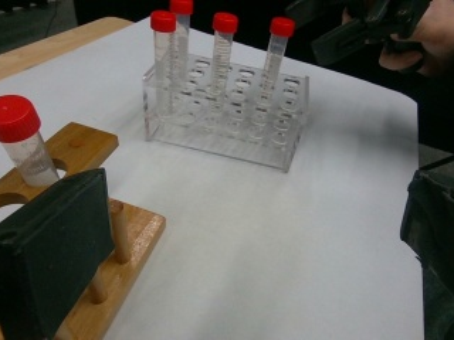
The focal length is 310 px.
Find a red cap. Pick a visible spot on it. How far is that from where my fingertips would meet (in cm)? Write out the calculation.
Where the fingertips would meet: pixel (253, 190), depth ≈ 11.4 cm
Red cap: pixel (10, 121), depth ≈ 12.9 cm
Ahead = object depth - fingertip depth = 12.9 - 11.4 = 1.5 cm
Right of the fingertips ≈ -10.1 cm
Down from the fingertips ≈ -2.8 cm
Total distance = √(ahead² + right² + down²) = √(1.5² + (-10.1)² + (-2.8)²) = 10.6 cm
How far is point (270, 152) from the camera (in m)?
0.313
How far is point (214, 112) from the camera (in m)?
0.294
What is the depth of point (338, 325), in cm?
21.3
